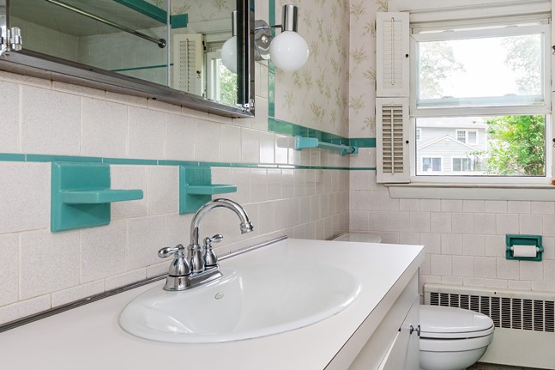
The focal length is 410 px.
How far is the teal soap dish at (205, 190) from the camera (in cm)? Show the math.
Edges: (179, 189), (237, 189)
Real span ≈ 14.6 cm
Apparent span = 237 − 179 = 58 px
Distance = focal length × real span ÷ apparent span = 410 × 14.6 ÷ 58 = 103.2 cm
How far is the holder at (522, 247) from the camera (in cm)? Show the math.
Edges: (505, 247), (543, 247)
Real span ≈ 19.3 cm
Apparent span = 543 − 505 = 38 px
Distance = focal length × real span ÷ apparent span = 410 × 19.3 ÷ 38 = 208.2 cm
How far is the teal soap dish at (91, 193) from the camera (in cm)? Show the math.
Edges: (50, 197), (143, 197)
Real span ≈ 16.7 cm
Apparent span = 143 − 50 = 93 px
Distance = focal length × real span ÷ apparent span = 410 × 16.7 ÷ 93 = 73.6 cm
